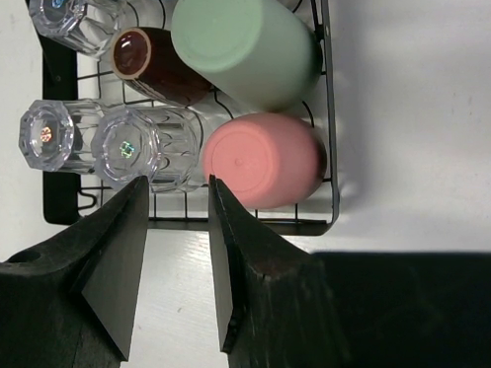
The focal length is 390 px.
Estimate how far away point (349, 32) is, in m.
0.34
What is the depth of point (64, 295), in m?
0.06
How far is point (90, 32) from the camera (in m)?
0.36
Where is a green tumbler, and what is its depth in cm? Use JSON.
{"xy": [242, 37], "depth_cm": 21.9}
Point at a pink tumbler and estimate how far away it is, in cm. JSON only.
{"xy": [262, 159], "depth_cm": 23.4}
